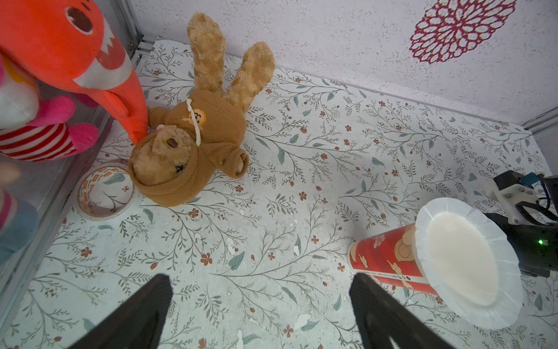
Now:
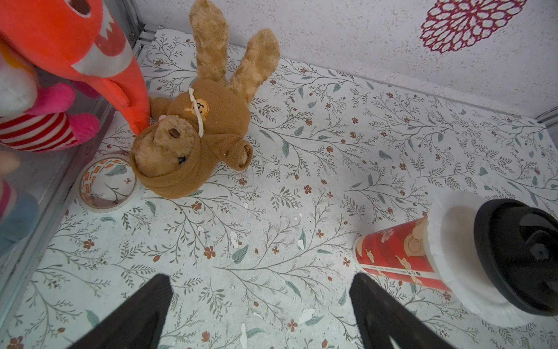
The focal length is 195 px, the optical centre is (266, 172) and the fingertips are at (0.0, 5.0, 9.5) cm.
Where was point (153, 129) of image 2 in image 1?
[152, 139]
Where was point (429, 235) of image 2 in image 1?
[416, 241]
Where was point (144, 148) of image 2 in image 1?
[143, 157]
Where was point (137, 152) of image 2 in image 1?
[136, 161]
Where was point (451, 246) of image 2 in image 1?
[437, 251]
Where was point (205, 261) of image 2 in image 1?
[202, 268]
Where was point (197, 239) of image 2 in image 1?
[194, 246]
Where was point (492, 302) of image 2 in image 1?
[476, 305]
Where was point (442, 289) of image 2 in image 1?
[432, 293]
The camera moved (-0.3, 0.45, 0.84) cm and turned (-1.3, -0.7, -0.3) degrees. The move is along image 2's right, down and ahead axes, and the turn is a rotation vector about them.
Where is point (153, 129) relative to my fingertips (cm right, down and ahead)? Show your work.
Same point in image 1: (152, 139)
Lens distortion: small
Corrected for the turn = (152, 139) rotated by (1.3, 0.7, 0.3) degrees = (155, 134)
Shift in y = 134 - 129 = 5 px, too small to triangulate
Depth ≈ 28.1 cm
Right of the camera ≈ -16.1 cm
Down from the camera ≈ -5.8 cm
Offset = (right, down, depth) - fingertips = (-16.1, -5.8, 28.1) - (0.0, 5.0, 9.5) = (-16.1, -10.8, 18.6) cm
Would closing now pinch that exact spot? no
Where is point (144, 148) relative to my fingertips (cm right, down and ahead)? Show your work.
Same point in image 1: (143, 157)
Lens distortion: small
Corrected for the turn = (143, 157) rotated by (1.3, 0.7, 0.3) degrees = (146, 152)
Shift in y = 152 - 148 = 4 px, too small to triangulate
Depth ≈ 27.1 cm
Right of the camera ≈ -16.8 cm
Down from the camera ≈ -3.2 cm
Offset = (right, down, depth) - fingertips = (-16.8, -3.2, 27.1) - (0.0, 5.0, 9.5) = (-16.8, -8.2, 17.6) cm
Would closing now pinch that exact spot? no
